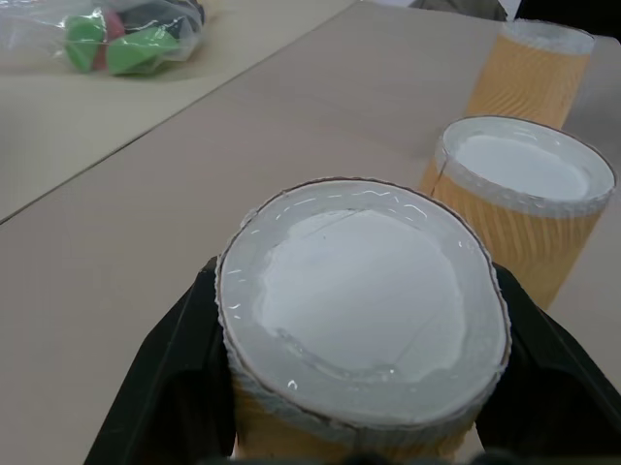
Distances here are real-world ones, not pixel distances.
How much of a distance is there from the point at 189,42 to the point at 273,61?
9.2cm

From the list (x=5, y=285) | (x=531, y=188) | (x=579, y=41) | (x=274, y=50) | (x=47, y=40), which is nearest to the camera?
(x=531, y=188)

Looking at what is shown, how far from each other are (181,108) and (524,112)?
10.01 inches

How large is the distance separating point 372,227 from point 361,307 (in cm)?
1.7

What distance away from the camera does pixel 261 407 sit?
0.06 meters

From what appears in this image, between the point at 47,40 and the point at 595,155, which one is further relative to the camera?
the point at 47,40

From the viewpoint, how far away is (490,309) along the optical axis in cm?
6.3

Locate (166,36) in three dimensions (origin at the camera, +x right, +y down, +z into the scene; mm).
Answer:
(-135, -183, 351)

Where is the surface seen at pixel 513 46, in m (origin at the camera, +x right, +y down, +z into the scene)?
(0.122, -0.113, 0.229)

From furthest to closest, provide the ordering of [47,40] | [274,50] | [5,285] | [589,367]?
[274,50] > [47,40] > [5,285] > [589,367]

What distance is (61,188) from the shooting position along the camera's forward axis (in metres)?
0.23

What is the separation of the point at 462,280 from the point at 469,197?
2.62 inches

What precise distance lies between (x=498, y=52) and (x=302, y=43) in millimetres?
291

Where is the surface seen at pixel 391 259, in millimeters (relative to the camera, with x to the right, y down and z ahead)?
(14, 5, 68)

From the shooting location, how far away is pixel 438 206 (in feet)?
0.24

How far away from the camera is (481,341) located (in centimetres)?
6.0

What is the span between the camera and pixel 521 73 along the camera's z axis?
22.8cm

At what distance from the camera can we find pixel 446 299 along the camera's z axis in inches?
2.52

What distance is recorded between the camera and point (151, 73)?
0.36m

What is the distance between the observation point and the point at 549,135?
0.14 meters

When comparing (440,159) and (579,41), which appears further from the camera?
(579,41)

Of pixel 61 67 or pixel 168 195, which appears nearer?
pixel 168 195

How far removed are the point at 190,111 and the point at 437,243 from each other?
0.29 m
